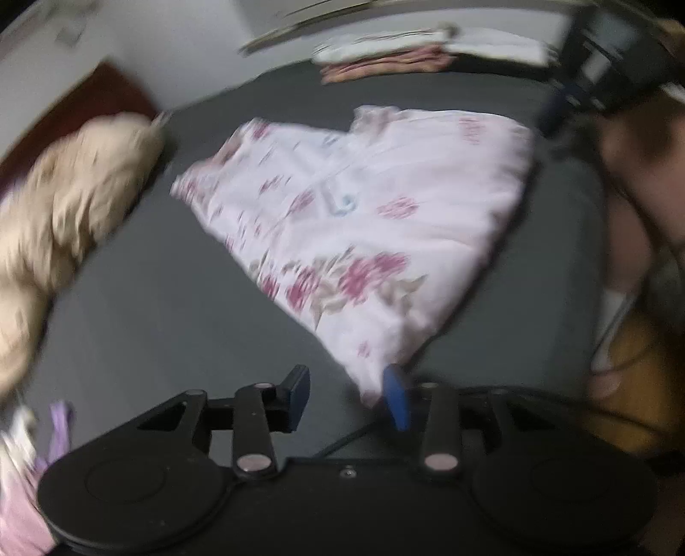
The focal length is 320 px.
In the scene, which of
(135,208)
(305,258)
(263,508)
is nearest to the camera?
(263,508)

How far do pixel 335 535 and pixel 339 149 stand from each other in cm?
32.9

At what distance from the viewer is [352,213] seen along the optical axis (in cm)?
23.6

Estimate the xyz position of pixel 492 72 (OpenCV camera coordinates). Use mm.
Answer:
(220, -347, 373)

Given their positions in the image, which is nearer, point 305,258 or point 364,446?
point 364,446

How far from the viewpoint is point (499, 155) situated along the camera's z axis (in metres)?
0.21

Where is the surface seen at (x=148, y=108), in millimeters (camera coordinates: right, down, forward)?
(-1289, -1179, 1466)

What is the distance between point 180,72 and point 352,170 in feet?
5.16

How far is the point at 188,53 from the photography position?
1.00m

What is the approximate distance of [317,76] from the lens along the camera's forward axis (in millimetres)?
624

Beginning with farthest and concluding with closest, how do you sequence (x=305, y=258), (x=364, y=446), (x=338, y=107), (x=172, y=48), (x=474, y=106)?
(x=172, y=48) → (x=338, y=107) → (x=474, y=106) → (x=305, y=258) → (x=364, y=446)

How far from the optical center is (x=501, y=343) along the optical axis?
6.78 inches

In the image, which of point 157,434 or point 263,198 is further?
point 263,198

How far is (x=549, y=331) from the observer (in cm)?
16.4

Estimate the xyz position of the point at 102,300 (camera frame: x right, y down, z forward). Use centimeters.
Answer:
(-41.4, 1.1, 41.3)

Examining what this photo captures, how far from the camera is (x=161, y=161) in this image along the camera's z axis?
30.12 inches

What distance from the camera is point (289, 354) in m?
0.24

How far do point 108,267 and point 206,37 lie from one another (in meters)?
1.10

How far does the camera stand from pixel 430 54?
15.59 inches

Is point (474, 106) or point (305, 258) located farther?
point (474, 106)

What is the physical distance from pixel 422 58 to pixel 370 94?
0.364 ft

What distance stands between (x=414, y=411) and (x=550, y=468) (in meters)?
0.05

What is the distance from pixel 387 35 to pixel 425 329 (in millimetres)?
535
